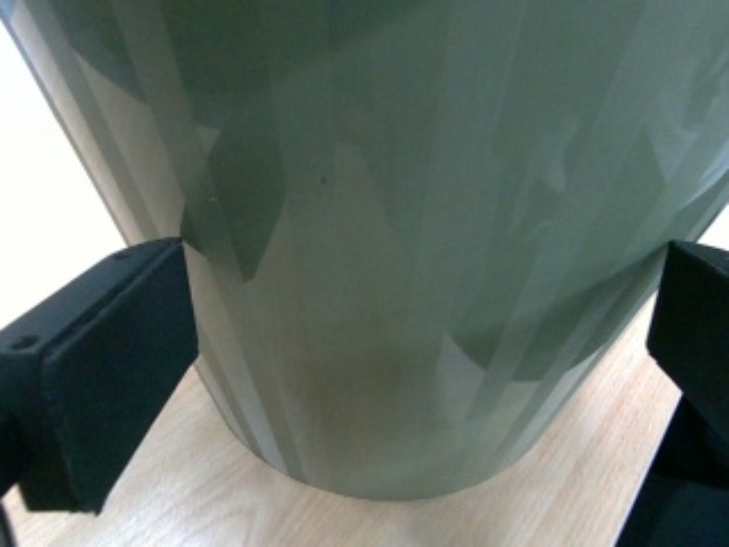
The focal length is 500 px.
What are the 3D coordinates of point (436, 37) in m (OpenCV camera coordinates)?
(0.009, -0.029, 0.061)

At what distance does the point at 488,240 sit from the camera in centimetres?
8.4

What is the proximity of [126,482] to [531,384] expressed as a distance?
142 millimetres

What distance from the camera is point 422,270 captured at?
8.9cm

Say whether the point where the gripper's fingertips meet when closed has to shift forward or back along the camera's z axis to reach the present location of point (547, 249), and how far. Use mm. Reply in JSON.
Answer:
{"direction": "back", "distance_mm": 20}

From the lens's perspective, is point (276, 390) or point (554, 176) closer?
point (554, 176)

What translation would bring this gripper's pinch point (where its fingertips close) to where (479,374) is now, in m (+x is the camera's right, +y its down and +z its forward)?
(0.016, 0.028, 0.008)

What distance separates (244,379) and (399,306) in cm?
5.8

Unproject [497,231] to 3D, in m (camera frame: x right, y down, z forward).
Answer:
(0.023, -0.007, 0.083)

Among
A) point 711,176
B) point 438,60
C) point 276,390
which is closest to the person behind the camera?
point 438,60

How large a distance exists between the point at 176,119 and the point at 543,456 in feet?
0.554

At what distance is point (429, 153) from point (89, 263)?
9.21 inches

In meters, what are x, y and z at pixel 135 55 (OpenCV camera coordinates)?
(-0.033, -0.032, 0.073)

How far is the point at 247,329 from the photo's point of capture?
0.324ft

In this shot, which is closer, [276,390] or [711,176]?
[711,176]

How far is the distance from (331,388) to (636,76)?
0.090 m

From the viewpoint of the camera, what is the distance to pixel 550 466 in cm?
17.9

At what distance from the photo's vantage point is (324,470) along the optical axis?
0.518 feet

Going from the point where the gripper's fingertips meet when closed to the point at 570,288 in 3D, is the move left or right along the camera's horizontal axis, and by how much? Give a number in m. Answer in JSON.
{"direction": "right", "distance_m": 0.027}

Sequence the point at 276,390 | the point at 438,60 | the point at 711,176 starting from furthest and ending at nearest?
the point at 276,390 → the point at 711,176 → the point at 438,60

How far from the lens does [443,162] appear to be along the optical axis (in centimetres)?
7.3

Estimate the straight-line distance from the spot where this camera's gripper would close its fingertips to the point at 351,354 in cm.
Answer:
2.6

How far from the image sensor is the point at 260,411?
0.143 m

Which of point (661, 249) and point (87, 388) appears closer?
point (87, 388)

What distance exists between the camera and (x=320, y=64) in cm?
6.6

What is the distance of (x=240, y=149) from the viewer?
78 mm

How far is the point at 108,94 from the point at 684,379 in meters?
0.106
